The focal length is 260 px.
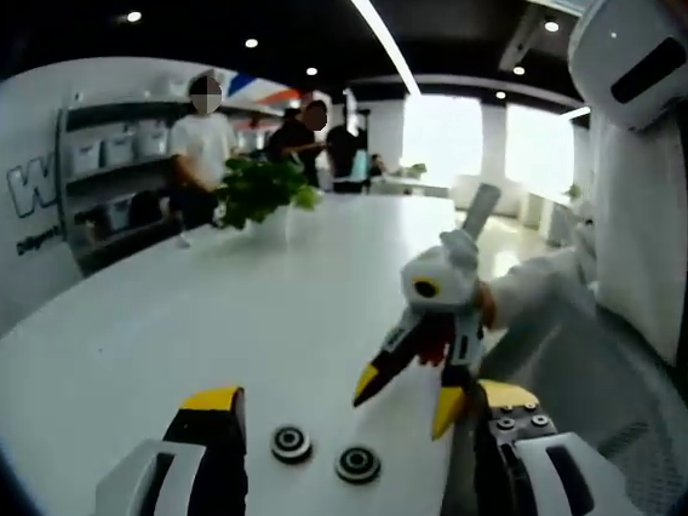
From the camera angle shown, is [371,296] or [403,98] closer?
[371,296]

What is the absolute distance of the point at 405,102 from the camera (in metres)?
4.594

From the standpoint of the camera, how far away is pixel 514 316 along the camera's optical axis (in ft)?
0.864

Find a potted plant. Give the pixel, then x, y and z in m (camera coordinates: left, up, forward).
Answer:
(267, 188), at (0.233, 0.212, 0.737)

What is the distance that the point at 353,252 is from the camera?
75.1 centimetres

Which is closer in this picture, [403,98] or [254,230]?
[254,230]

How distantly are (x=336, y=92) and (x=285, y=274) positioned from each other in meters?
5.073

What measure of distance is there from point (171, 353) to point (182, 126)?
4.638ft

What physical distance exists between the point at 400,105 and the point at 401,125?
0.452 m

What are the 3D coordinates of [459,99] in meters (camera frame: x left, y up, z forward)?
(-2.314, 3.266, 4.155)

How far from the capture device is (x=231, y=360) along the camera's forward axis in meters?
0.338

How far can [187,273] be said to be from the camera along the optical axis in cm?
64.2

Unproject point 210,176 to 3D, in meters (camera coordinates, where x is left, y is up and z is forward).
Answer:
(0.789, 0.485, 1.317)

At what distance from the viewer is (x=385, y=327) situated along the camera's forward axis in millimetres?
414

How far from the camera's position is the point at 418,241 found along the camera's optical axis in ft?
2.771

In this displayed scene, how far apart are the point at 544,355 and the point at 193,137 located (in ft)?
5.536

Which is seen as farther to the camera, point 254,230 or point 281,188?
point 254,230

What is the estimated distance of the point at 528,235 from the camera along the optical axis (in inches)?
147.75
